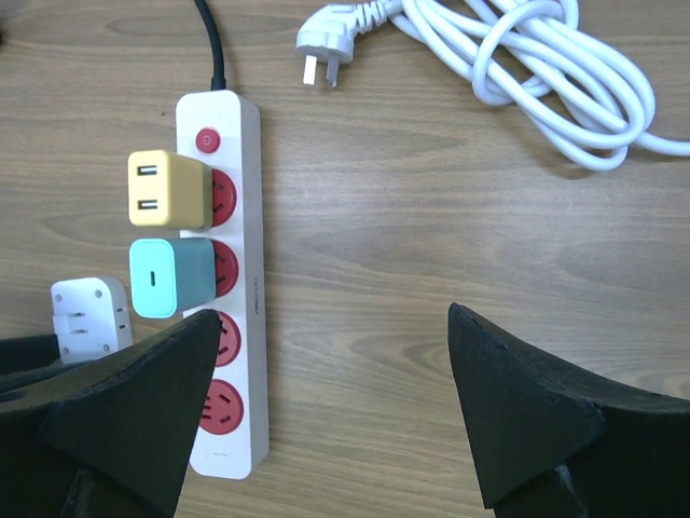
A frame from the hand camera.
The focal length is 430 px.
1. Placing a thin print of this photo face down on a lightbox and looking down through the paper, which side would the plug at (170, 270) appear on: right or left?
Right
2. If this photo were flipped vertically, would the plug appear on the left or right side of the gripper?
Left
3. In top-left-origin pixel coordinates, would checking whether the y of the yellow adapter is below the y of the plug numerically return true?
Yes
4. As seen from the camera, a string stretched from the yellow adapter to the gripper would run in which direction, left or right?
Right
